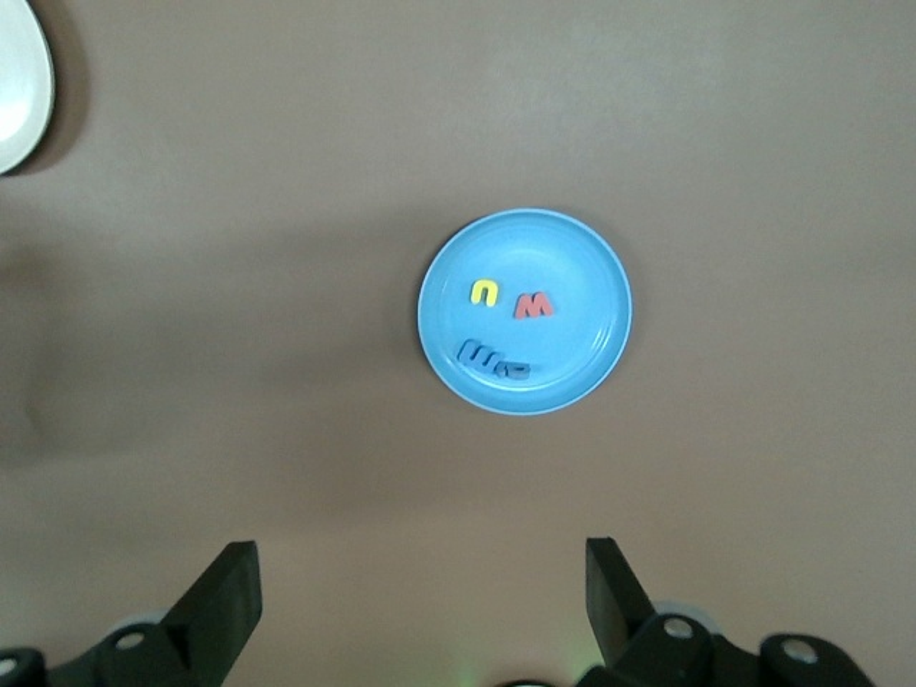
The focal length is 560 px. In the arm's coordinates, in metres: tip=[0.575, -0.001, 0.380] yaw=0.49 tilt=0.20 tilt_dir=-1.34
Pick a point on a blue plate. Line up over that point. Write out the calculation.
Blue plate: at (525, 301)
Going straight down, the gripper lands at: (466, 285)
Offset right in the image ≈ 0.057 m
Offset up in the image ≈ -0.014 m
Image right, in the arm's axes = (cos(yaw), sin(yaw)) = (cos(0.49), sin(0.49)) = (0.882, 0.471)
Image up, in the arm's axes = (-sin(yaw), cos(yaw)) = (-0.471, 0.882)
Move = offset right * image right + offset up * image up = 0.057 * (0.882, 0.471) + (-0.014) * (-0.471, 0.882) = (0.057, 0.014) m
New position = tip + move = (0.575, -0.001) + (0.057, 0.014) = (0.632, 0.013) m
Distance to move = sqrt(0.057^2 + 0.014^2) = 0.059 m
Lined up before moving (within 0.02 m)? 0.059 >= 0.02, so no
